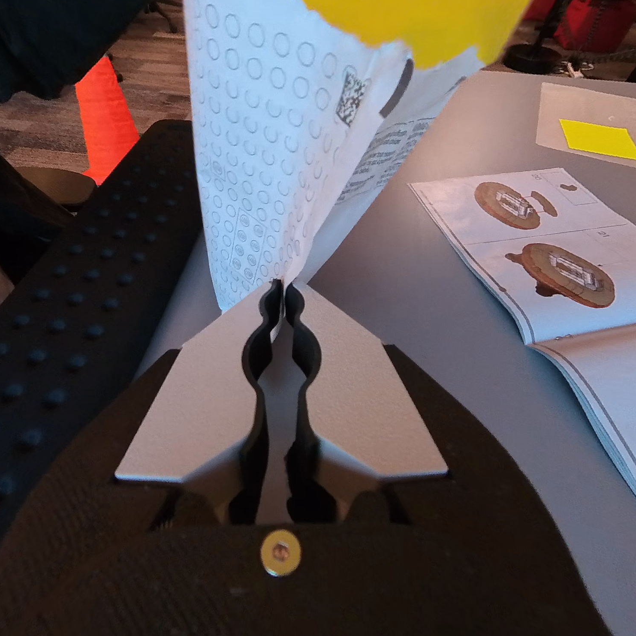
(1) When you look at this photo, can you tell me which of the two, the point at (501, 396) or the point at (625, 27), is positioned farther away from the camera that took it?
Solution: point at (625, 27)
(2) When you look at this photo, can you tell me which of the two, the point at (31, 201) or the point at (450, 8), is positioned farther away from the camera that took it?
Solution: point at (31, 201)
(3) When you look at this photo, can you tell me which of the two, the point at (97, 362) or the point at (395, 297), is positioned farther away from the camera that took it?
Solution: point at (395, 297)
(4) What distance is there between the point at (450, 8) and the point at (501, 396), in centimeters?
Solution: 20.1
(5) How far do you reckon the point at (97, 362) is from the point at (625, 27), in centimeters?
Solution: 422.7
